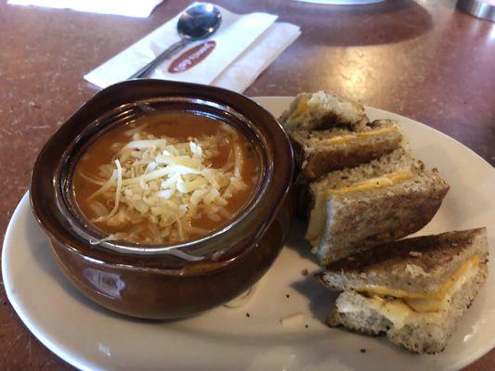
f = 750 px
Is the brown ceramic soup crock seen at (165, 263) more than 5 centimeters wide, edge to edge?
Yes
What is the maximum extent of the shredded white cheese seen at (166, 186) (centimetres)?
Around 7.6 centimeters
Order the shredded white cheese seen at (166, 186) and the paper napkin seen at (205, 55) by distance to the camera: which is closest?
The shredded white cheese
